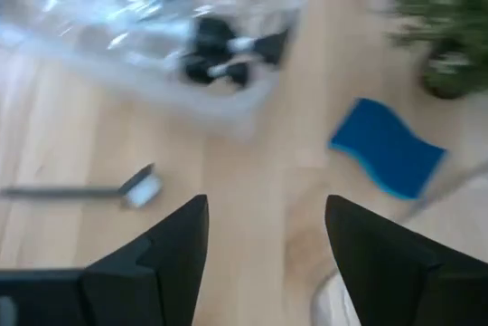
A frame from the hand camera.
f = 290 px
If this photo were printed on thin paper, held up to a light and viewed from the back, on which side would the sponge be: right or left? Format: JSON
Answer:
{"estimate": "left"}
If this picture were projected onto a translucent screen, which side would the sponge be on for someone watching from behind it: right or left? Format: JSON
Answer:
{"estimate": "left"}
